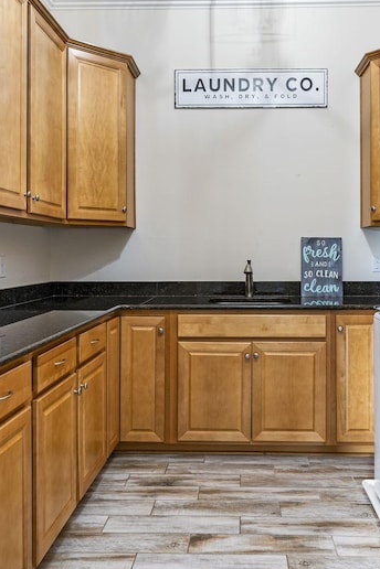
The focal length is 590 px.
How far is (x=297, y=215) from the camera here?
12.5 feet

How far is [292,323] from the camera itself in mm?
3287

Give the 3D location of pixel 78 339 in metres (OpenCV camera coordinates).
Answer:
(-0.48, 0.23, 2.61)

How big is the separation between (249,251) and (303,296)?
0.46 m

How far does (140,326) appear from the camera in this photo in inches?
133

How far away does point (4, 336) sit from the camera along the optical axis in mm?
2174

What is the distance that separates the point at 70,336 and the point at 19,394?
0.56 m

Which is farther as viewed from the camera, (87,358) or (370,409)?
(370,409)

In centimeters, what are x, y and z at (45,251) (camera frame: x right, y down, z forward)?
(-94, -22, 392)

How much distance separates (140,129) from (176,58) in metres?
0.52

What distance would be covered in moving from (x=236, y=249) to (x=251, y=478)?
1.46 m

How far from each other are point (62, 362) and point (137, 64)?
230cm

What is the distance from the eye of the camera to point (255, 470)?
3.17 meters

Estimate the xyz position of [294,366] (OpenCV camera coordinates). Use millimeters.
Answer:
(591, 460, 3297)

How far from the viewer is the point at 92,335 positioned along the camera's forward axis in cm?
283

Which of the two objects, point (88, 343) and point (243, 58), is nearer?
point (88, 343)

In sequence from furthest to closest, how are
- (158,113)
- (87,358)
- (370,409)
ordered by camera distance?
(158,113) → (370,409) → (87,358)

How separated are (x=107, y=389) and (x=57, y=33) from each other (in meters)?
1.94

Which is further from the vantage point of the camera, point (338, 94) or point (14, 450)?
point (338, 94)

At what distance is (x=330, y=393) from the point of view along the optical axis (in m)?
3.29

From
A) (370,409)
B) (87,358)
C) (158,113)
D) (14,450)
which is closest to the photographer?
(14,450)

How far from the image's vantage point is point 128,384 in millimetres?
3389

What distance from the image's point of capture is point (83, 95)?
340 cm
